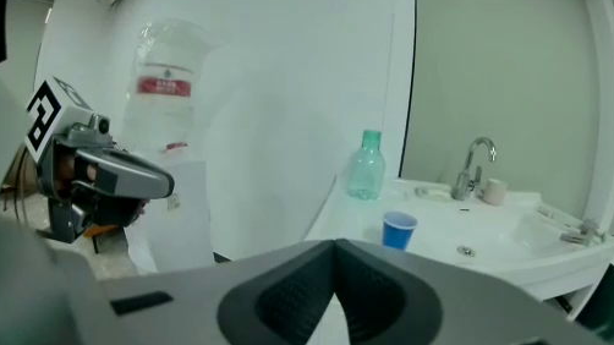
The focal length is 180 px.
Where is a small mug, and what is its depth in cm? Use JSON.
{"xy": [494, 192], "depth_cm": 59.8}
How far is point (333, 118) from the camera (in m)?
0.787
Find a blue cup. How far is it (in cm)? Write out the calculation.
Position in the image: (399, 231)
Edges: (382, 227), (413, 233)
Size in the image = sqrt((413 - 382)**2 + (233 - 227)**2) = 32 px
True size ~ 6.0 cm
Distance from the camera = focal length * true size / size in the image = 180 * 6.0 / 32 = 33.8 cm
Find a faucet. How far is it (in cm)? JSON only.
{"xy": [462, 185], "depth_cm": 64.3}
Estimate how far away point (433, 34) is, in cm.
78.5
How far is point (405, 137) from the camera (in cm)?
83.2
